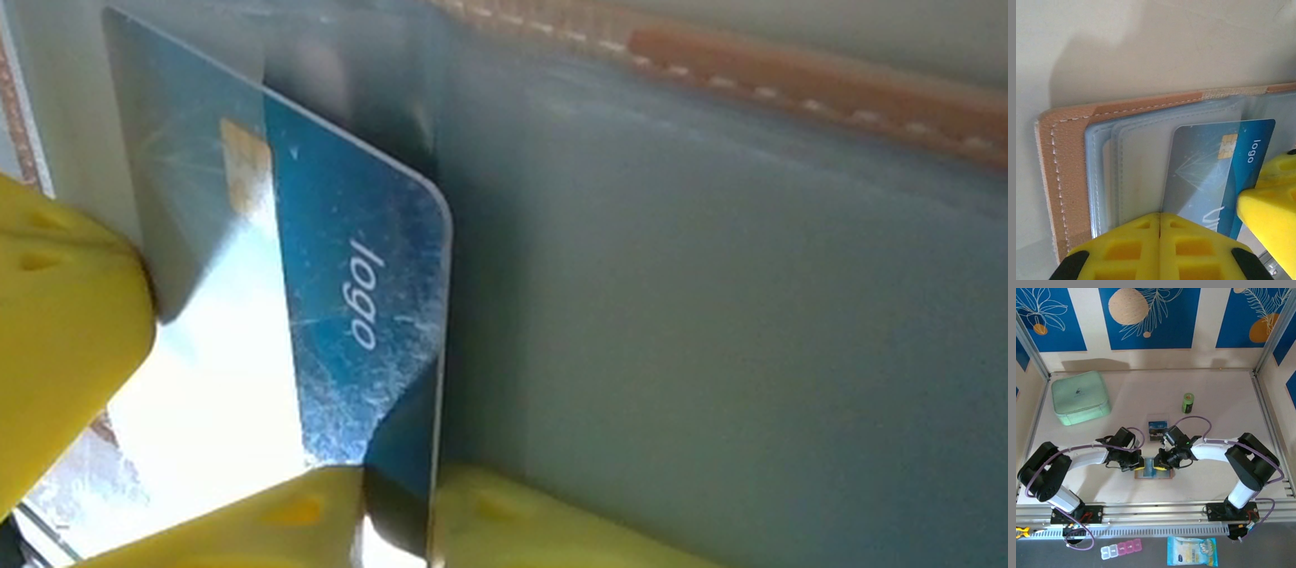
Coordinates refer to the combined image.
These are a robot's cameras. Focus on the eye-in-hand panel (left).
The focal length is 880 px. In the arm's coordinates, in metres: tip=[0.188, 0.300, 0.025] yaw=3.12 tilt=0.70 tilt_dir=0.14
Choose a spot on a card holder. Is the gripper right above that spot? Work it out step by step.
Card holder: pixel (752, 332)
Where the gripper would land: (399, 508)
Gap right in the image ≈ 0.027 m
Gap up in the image ≈ 0.035 m
Image right, in the arm's axes = (cos(yaw), sin(yaw)) = (cos(3.12), sin(3.12)) = (-1.000, 0.022)
Image up, in the arm's axes = (-sin(yaw), cos(yaw)) = (-0.022, -1.000)
Move = gap right × image right + gap up × image up = 0.027 × (-1.000, 0.022) + 0.035 × (-0.022, -1.000) = (-0.028, -0.034) m
New position = tip + move = (0.188, 0.300) + (-0.028, -0.034) = (0.160, 0.266) m
Distance to move = √((-0.028)² + (-0.034)²) = 0.044 m
Lined up (within 0.02 m)? 0.044 ≥ 0.02, so no
